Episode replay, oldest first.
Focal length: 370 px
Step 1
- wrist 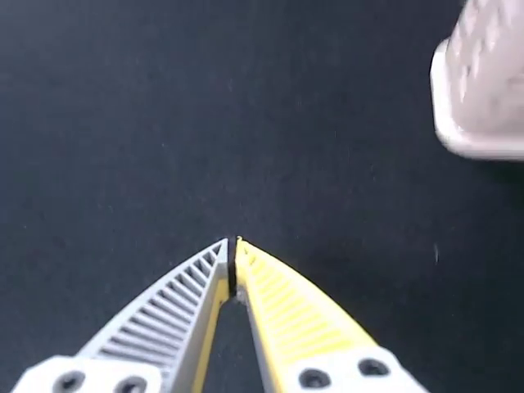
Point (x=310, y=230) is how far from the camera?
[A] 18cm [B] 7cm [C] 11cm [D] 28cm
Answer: [A] 18cm
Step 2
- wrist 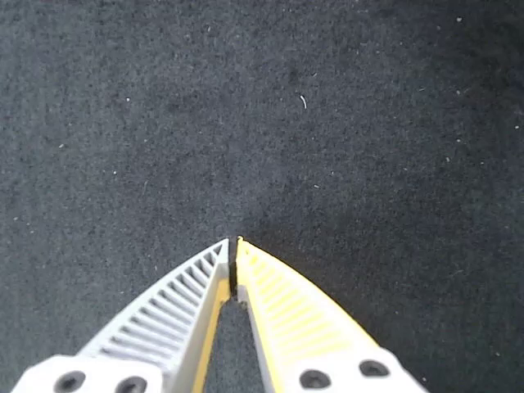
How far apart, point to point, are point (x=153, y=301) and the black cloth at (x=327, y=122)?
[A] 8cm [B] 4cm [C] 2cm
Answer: [A] 8cm
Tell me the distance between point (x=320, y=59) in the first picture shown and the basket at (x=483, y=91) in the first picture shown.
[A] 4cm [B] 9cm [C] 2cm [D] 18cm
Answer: [B] 9cm
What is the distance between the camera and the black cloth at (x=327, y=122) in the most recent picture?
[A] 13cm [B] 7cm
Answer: [A] 13cm
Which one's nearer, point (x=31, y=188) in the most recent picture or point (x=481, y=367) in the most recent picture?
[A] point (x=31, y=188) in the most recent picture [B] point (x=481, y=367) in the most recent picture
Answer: [B] point (x=481, y=367) in the most recent picture
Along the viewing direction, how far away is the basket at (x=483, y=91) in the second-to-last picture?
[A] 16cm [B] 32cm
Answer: [A] 16cm
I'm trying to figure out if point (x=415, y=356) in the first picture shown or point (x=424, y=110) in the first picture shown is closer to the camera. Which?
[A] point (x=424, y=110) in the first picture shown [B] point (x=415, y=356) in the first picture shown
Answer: [B] point (x=415, y=356) in the first picture shown
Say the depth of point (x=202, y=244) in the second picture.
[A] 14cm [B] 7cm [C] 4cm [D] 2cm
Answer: [A] 14cm
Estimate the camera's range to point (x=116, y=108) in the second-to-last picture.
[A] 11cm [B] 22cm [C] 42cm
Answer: [B] 22cm
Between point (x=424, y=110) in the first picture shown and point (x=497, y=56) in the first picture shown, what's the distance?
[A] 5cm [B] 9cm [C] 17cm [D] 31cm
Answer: [A] 5cm
